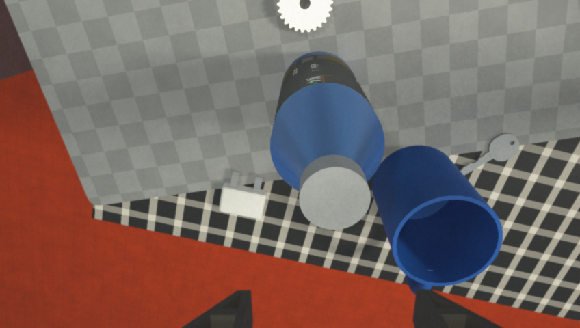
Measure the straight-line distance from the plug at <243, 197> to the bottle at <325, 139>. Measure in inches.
8.1
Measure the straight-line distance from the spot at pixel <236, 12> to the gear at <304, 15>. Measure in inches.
2.2
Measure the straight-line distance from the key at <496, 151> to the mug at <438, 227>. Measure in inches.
3.4
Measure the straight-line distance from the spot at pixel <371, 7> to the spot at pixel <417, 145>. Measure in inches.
5.0
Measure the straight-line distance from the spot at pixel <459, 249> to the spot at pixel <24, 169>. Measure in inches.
56.1
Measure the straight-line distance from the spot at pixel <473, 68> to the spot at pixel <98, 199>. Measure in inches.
14.4
